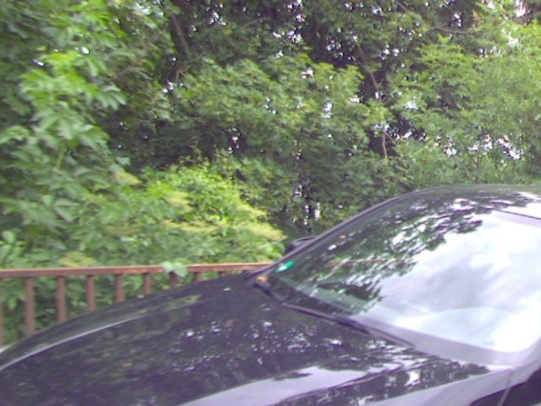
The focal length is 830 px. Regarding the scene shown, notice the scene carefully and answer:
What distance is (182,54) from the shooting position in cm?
1490

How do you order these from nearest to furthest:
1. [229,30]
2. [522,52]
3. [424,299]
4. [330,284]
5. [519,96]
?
[330,284]
[424,299]
[522,52]
[519,96]
[229,30]

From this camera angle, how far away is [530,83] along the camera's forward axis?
381 inches

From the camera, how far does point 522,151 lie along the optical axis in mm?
9889

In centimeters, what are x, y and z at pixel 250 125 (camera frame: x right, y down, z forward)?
(-23, -102, 1152)

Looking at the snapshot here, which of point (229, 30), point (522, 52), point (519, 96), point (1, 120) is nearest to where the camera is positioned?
point (1, 120)

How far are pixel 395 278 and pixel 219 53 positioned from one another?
33.9ft

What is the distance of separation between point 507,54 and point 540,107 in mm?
717

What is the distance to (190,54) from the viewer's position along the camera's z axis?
14137 mm

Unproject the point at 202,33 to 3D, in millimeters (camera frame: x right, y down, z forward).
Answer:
(-1050, -2661, 13961)

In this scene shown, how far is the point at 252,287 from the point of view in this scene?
340cm

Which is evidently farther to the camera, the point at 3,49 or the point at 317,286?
the point at 3,49

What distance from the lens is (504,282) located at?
397cm

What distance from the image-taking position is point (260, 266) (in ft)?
11.4

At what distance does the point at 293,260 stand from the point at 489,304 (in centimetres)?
108

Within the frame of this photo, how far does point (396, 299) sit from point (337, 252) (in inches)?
25.3

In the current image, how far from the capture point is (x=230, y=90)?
11.5 m

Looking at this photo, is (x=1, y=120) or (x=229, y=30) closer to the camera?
(x=1, y=120)

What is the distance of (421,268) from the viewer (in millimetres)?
3923

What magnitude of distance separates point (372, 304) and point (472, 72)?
6.44 meters

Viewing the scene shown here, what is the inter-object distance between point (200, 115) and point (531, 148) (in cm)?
506

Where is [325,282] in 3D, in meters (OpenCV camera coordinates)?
(0.25, 0.33, 3.65)

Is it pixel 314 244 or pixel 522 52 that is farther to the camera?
pixel 522 52
